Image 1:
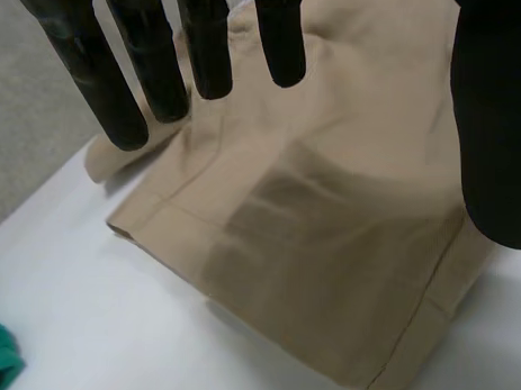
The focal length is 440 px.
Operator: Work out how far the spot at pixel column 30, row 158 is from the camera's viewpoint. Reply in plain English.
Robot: Seen from the camera, the spot at pixel column 30, row 158 lies at a depth of 63 cm.
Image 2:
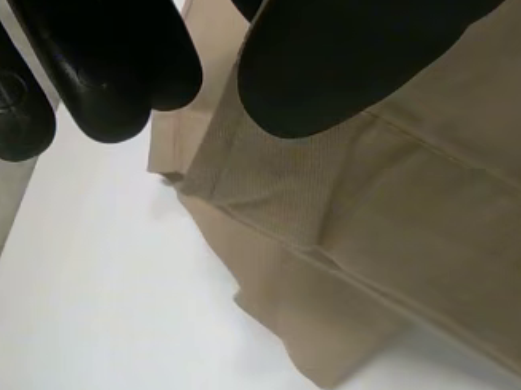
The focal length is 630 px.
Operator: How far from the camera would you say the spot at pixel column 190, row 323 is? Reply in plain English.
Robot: The range from the camera to the spot at pixel column 190, row 323 is 31 cm.
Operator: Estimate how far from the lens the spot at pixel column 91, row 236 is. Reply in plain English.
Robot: The estimated depth of the spot at pixel column 91, row 236 from the camera is 44 cm.
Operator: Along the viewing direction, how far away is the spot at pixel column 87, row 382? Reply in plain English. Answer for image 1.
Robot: The image puts the spot at pixel column 87, row 382 at a depth of 22 cm.
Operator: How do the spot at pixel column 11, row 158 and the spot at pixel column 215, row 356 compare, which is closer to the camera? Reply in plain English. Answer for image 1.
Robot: When the spot at pixel column 11, row 158 and the spot at pixel column 215, row 356 are compared by distance to the camera, the closer is the spot at pixel column 215, row 356.
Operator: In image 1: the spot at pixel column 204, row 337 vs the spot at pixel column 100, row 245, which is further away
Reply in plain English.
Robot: From the camera's viewpoint, the farther of the spot at pixel column 204, row 337 and the spot at pixel column 100, row 245 is the spot at pixel column 100, row 245.
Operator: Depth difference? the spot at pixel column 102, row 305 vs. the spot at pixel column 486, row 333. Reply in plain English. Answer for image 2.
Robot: The depth gap between the spot at pixel column 486, row 333 and the farther spot at pixel column 102, row 305 is 20 cm.
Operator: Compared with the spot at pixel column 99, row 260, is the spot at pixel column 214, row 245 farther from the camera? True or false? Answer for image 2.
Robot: false
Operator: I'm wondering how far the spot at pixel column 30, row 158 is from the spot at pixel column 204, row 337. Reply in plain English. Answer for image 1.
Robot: distance from the spot at pixel column 204, row 337 to the spot at pixel column 30, row 158 is roughly 54 cm
